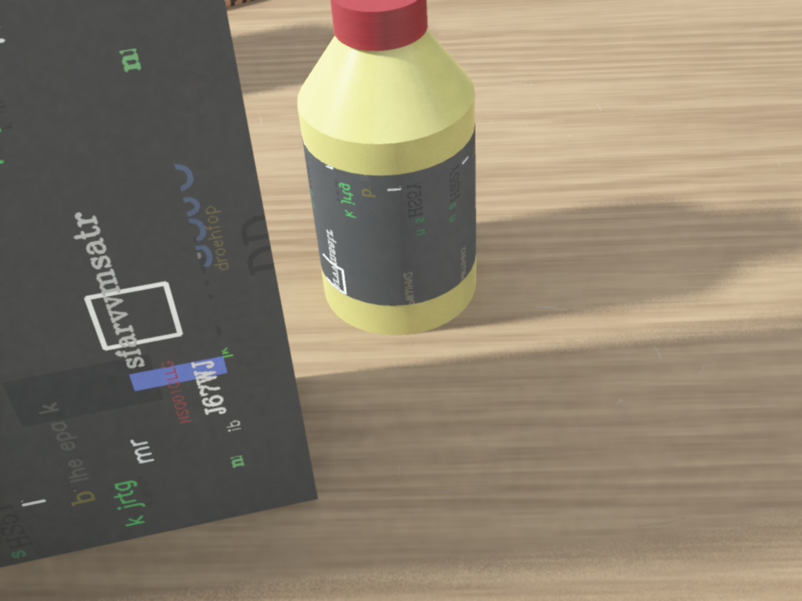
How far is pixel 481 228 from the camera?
1.359 feet

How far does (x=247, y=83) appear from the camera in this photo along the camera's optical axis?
0.512 meters

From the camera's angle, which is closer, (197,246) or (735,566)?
(197,246)

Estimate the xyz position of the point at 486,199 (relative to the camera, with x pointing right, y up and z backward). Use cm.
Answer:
(3.7, 4.3, -42.9)

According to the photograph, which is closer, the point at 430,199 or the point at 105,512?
the point at 105,512

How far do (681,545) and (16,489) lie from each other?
0.194m

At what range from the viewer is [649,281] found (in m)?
0.385

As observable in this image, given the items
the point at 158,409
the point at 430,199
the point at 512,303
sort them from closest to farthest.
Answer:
the point at 158,409
the point at 430,199
the point at 512,303

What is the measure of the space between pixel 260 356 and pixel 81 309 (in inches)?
1.93

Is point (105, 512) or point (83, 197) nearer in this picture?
point (83, 197)

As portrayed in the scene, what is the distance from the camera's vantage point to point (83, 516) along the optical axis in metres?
0.298

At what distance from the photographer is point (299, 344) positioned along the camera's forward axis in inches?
14.57

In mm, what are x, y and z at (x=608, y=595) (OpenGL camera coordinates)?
(60, -85, -288)

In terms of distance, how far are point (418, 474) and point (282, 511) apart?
45mm

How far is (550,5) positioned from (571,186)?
0.169 meters

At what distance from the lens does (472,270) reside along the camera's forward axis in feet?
1.232

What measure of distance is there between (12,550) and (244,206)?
0.141 m

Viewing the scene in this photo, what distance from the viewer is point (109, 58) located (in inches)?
8.11

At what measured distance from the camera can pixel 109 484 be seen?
0.291 meters

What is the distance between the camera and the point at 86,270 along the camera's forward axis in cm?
24.0

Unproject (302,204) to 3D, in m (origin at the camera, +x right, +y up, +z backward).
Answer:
(-0.043, 0.041, -0.433)

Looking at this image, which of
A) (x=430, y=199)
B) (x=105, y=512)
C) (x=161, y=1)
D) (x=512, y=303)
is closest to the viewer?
(x=161, y=1)

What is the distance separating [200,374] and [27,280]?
2.11 inches
